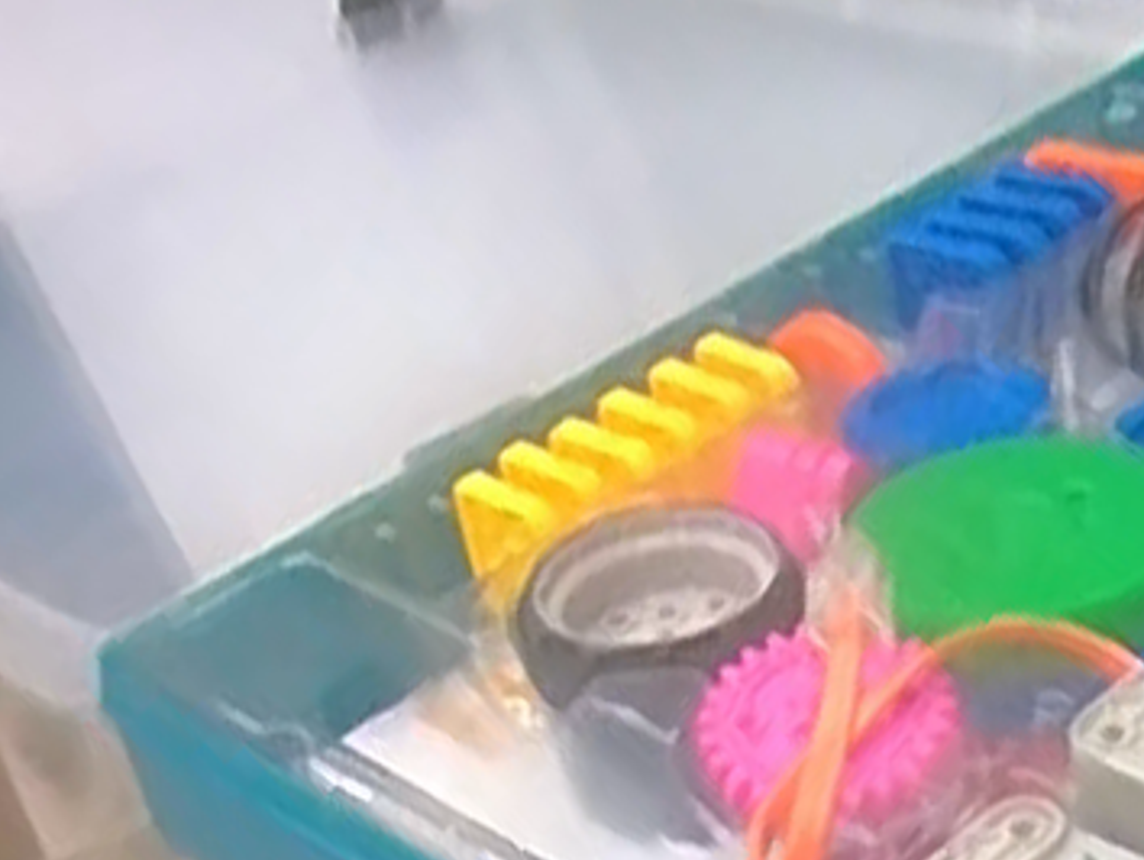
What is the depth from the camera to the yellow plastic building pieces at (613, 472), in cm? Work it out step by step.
Edges: (465, 560), (781, 354)
True span parallel to the image plane: about 7.3 cm
Span in pixels = sqrt((781 - 465)^2 + (560 - 354)^2) = 377 px
Focal length: about 2240 px
Depth = focal length * true span / span in pixels = 2240 * 7.3 / 377 = 43.4 cm
